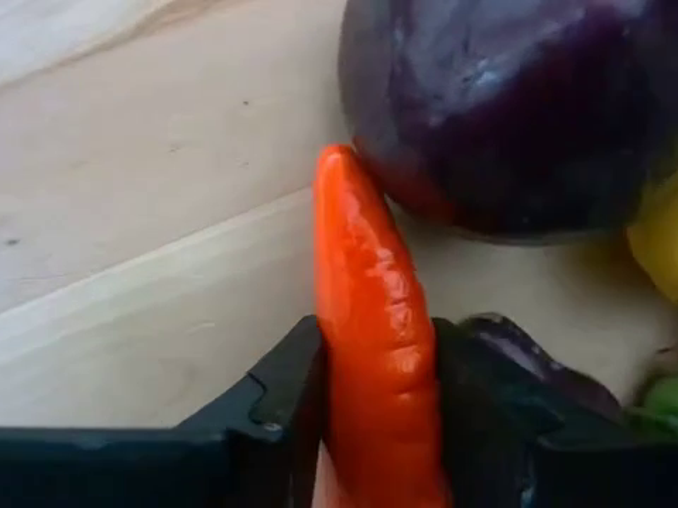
If a crop mistakenly cut the purple eggplant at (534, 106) out of the photo, which half was kept, right or left? Format: JSON

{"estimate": "left"}

With pixel rows counted downward from the top edge, which has the larger row number, the orange carrot or the purple eggplant? Format: JSON

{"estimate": "the orange carrot"}

Passing an item from the spot of the orange carrot to the spot of the purple eggplant, which image direction does it move: right or left? Format: JSON

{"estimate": "right"}

